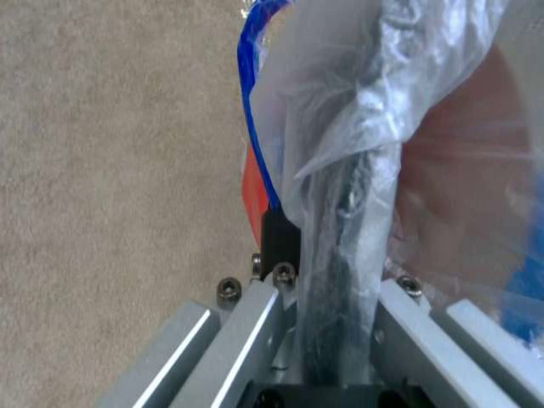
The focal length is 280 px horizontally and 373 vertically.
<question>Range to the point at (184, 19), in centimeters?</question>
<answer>About 43.9 centimetres from the camera.</answer>
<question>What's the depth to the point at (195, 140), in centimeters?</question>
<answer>Somewhere near 43.4 centimetres.</answer>
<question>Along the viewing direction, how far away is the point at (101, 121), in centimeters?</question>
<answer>40.0 centimetres or so.</answer>
